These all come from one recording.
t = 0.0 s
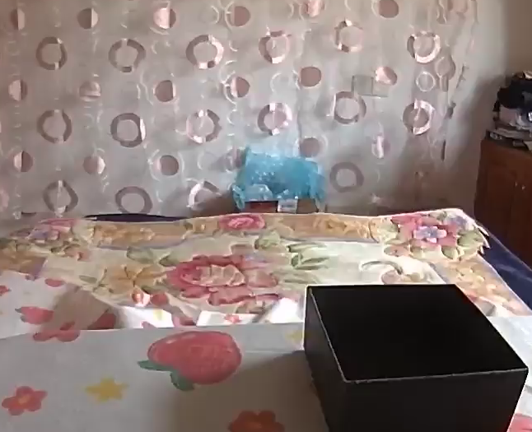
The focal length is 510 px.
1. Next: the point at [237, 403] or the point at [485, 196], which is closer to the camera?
point at [237, 403]
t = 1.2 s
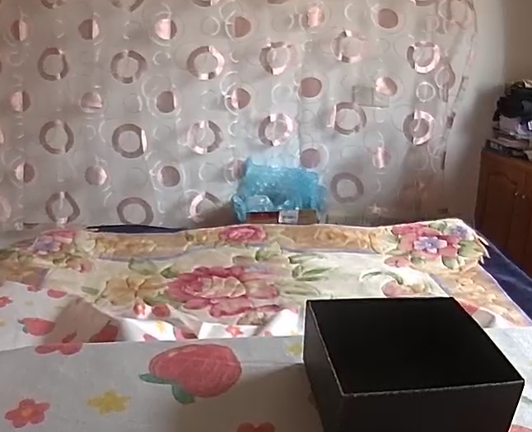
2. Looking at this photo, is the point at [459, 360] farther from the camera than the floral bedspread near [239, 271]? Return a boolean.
False
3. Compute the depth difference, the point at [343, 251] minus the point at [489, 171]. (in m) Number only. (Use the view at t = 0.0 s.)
-0.88
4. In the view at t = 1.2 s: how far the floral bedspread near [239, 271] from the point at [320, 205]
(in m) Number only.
0.91
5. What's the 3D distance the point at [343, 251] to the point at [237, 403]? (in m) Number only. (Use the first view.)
1.05
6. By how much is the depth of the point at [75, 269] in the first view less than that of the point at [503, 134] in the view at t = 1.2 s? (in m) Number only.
1.01
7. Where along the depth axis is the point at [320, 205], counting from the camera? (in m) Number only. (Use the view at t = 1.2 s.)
2.14
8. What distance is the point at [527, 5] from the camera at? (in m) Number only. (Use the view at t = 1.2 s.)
2.12
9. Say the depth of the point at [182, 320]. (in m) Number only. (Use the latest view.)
0.98
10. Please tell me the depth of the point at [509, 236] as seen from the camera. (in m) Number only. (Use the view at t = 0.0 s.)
2.07
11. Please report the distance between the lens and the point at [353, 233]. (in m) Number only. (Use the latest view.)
1.52
